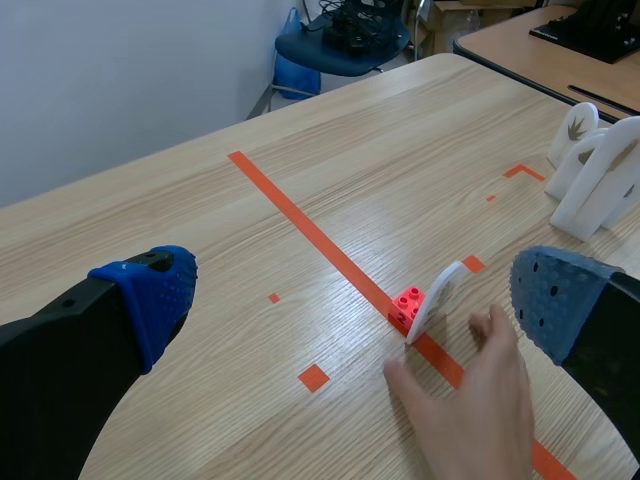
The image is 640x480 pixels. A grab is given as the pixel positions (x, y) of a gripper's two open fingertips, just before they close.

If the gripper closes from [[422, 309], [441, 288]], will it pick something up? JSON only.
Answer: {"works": false, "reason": "finger_hits_object"}

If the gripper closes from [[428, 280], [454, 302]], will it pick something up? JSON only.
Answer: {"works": true}

